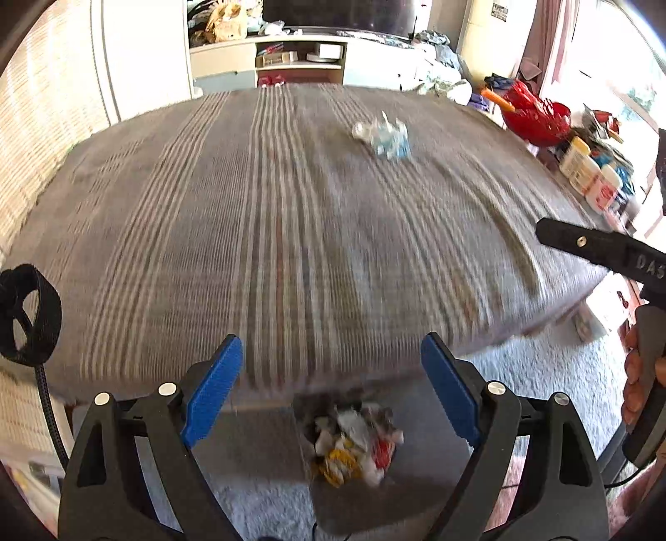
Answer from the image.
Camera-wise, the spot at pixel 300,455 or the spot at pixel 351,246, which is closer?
Looks like the spot at pixel 351,246.
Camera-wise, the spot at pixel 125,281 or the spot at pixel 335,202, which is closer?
Looks like the spot at pixel 125,281.
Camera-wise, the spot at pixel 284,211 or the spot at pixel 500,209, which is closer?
Looks like the spot at pixel 284,211.
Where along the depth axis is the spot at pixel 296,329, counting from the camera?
14.3 cm or so.
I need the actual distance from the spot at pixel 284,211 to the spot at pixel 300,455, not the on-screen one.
Approximately 44.0 cm.
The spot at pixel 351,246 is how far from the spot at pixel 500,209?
That's roughly 18.6 cm.
